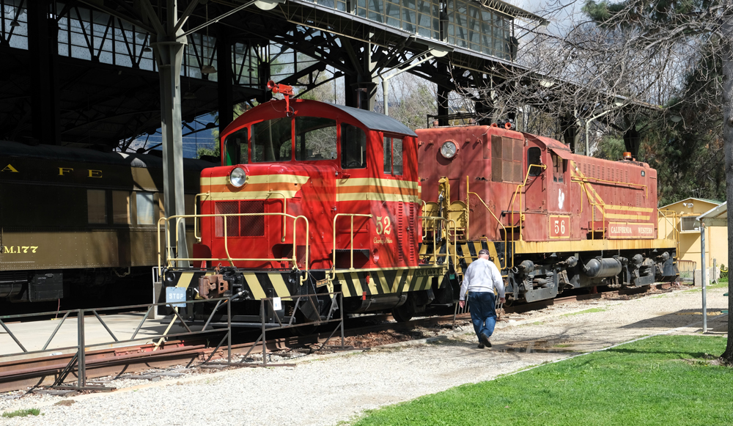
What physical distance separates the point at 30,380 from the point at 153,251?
899 cm

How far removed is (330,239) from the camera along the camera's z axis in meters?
11.0

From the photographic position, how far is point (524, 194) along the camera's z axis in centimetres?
1516

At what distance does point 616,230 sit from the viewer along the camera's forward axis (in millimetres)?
19078

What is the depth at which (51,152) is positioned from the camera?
15281mm

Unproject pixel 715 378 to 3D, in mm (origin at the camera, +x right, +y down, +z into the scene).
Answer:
(3799, 1802, 7844)

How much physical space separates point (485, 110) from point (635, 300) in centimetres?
952

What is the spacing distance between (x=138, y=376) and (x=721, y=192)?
32.0m

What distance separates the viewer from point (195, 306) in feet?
34.8

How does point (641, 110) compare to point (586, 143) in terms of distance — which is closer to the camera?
point (641, 110)

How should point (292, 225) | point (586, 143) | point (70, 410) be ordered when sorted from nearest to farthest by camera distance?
point (70, 410) → point (292, 225) → point (586, 143)

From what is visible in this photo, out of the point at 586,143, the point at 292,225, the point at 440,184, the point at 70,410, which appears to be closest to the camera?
the point at 70,410

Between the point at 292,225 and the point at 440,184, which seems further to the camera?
the point at 440,184

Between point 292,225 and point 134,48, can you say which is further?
point 134,48

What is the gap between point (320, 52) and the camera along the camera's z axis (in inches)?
827

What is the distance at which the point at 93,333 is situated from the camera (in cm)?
1188

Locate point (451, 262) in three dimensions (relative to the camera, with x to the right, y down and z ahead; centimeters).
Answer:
(159, 91, 1343)

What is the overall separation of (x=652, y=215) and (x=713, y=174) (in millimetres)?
13490

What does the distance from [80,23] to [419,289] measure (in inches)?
691

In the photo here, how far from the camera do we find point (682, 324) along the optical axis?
42.9ft

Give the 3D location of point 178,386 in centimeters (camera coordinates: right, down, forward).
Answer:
(-208, 191, 797)

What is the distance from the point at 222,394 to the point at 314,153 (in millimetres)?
4493

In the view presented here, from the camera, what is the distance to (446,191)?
45.1 ft
